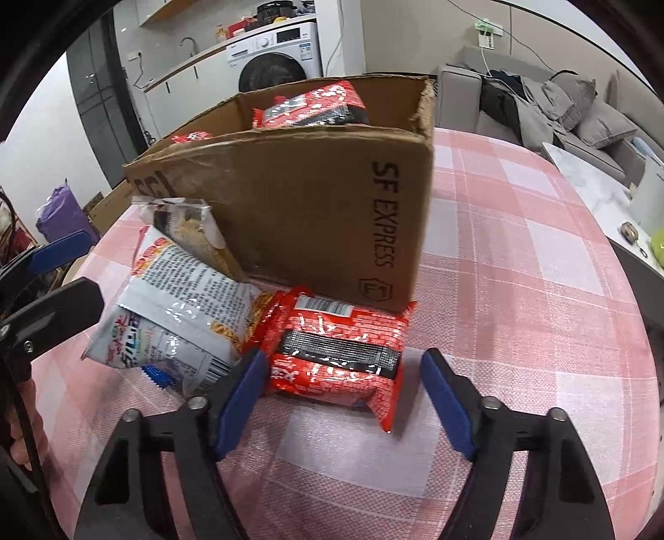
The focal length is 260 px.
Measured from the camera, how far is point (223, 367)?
0.095 meters

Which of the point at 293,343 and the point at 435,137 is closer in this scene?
the point at 293,343

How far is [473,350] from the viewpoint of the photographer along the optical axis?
12.6cm

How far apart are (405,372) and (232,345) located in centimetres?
8.5

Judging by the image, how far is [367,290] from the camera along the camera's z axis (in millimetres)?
132

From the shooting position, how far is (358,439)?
0.347ft

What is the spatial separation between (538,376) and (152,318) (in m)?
0.194

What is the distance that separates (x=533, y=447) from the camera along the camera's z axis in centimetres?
5.2

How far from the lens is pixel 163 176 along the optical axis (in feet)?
0.351

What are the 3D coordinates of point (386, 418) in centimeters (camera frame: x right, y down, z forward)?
(1.8, 5.5, 9.8)

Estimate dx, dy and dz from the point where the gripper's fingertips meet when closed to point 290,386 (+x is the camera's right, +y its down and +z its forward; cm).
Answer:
(-2.5, 0.6, -2.5)

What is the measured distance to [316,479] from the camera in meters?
0.094

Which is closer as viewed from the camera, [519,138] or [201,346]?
[201,346]

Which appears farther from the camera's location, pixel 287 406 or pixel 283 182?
pixel 287 406

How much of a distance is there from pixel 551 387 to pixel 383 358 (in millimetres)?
108

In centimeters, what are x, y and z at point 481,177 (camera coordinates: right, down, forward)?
(15.3, -12.4, 23.8)

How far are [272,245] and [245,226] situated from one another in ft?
0.058

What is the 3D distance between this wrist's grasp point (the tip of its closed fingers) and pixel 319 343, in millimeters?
25

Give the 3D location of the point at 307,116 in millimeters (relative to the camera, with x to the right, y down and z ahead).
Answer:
(-18, -84, 103)

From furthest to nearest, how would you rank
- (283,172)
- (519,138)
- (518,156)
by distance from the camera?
(519,138) → (518,156) → (283,172)

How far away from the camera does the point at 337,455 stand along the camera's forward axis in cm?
10.1

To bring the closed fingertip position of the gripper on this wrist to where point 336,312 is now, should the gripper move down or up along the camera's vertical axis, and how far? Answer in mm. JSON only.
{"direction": "up", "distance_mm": 25}

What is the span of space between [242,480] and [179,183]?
15.7 centimetres

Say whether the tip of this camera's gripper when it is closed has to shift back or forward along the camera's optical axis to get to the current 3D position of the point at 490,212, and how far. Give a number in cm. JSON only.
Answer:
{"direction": "forward", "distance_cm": 7.0}

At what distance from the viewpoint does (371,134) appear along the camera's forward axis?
66 mm

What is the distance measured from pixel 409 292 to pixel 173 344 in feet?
0.360

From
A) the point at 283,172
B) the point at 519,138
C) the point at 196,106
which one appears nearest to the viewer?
the point at 283,172
